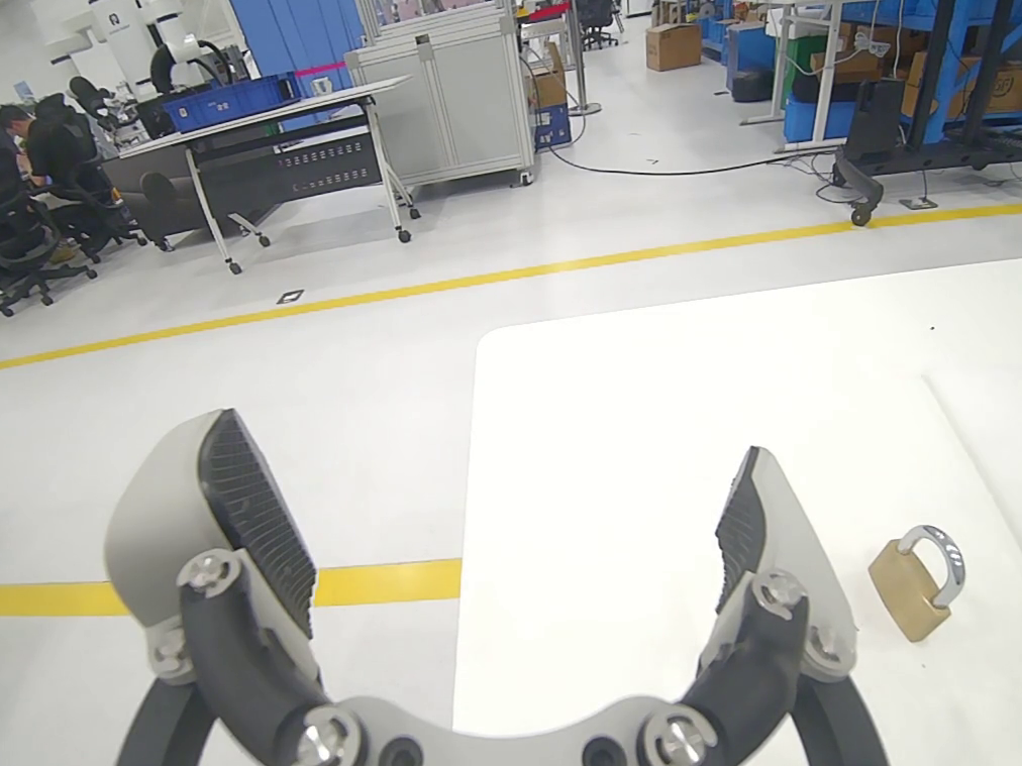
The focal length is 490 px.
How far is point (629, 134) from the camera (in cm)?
357.2
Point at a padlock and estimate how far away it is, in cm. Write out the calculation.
Pixel: (910, 585)
Opposite edges: (897, 539), (947, 618)
Size in pixels = √((947 − 897)² + (618 − 539)²) = 93 px
Real size ≈ 4.4 cm
Depth = focal length × real size / size in pixels = 490 × 4.4 / 93 = 23.2 cm
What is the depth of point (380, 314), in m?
2.201
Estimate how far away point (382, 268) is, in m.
2.558
